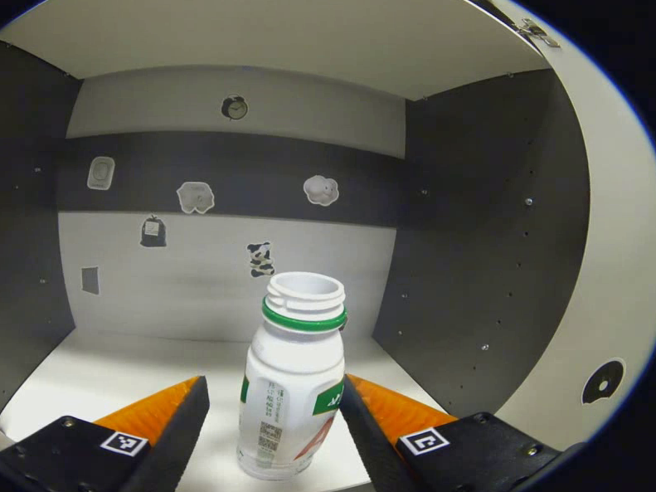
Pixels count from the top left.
Need depth of the surface at <87, 211> from the camera. Reply in plain English.
0.234 metres from the camera.

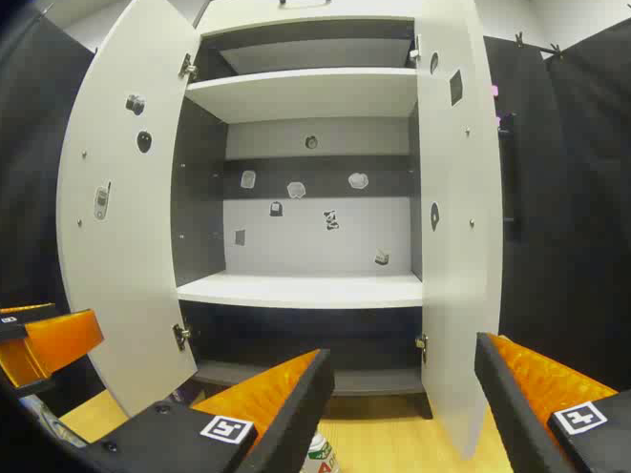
Need depth of the surface at <628, 340> from the camera. Reply in plain English.
0.537 metres from the camera.

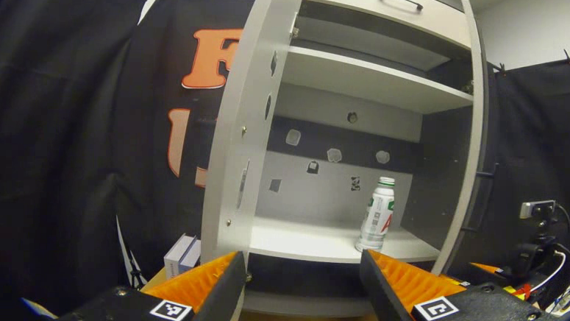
Need depth of the surface at <394, 21> from the camera. Reply in plain English.
0.419 metres from the camera.

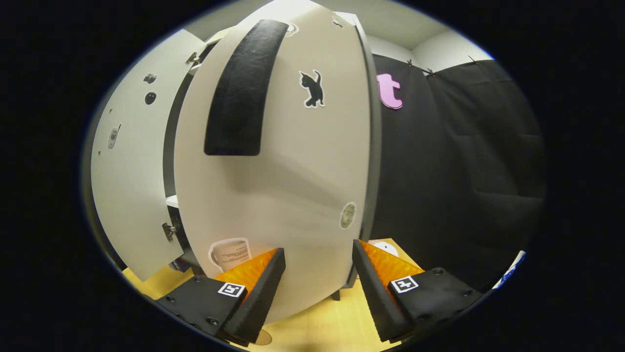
Need depth of the surface at <303, 168> from the camera. Reply in plain English.
0.155 metres from the camera.

